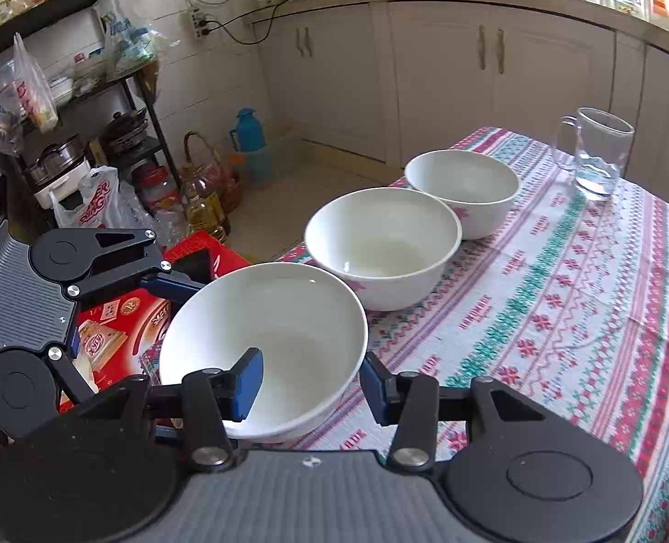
Q: Hey, which is nearer the camera, point column 220, row 210 or point column 390, row 28?
A: Point column 390, row 28.
Q: Depth reading at point column 192, row 313?
A: 171 millimeters.
Q: 500 millimeters — is point column 503, row 65 closer than that to the camera?
A: No.
Q: What's farther from the viewpoint: point column 63, row 479 or point column 388, row 116?
A: Point column 388, row 116.
Q: Please report the distance between the lens and point column 151, row 322.
A: 456 millimeters.
Q: Kindly provide the distance between point column 220, row 210 and point column 390, row 28.
A: 914 millimeters.
Q: Please estimate how far point column 63, row 479 lies from point column 192, row 313.
A: 140 millimeters.
